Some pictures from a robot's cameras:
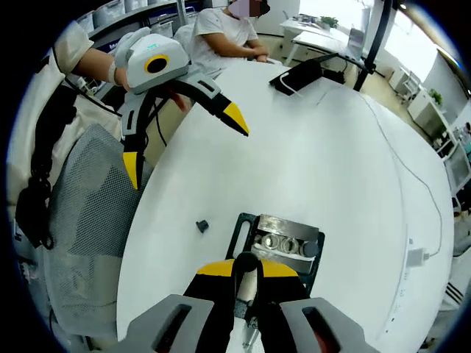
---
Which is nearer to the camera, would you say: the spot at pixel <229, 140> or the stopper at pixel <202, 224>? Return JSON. {"value": "stopper at pixel <202, 224>"}
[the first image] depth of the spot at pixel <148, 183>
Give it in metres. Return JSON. {"value_m": 0.253}
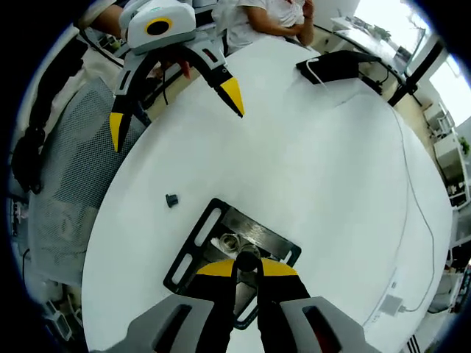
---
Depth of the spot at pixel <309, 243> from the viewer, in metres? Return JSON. {"value_m": 0.190}
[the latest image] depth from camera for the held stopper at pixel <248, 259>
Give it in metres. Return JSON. {"value_m": 0.118}
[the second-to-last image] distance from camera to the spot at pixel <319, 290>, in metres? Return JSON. {"value_m": 0.181}
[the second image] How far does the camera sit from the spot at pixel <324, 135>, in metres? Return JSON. {"value_m": 0.230}
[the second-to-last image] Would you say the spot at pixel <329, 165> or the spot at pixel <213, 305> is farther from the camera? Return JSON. {"value": "spot at pixel <329, 165>"}
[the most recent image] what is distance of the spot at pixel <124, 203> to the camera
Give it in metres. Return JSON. {"value_m": 0.198}
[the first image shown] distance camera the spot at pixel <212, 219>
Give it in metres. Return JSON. {"value_m": 0.227}
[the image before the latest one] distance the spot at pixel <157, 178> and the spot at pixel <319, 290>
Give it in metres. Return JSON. {"value_m": 0.334}
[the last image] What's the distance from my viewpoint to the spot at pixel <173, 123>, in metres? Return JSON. {"value_m": 0.231}
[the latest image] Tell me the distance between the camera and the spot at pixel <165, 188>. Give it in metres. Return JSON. {"value_m": 0.205}
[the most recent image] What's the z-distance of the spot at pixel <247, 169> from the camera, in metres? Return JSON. {"value_m": 0.213}
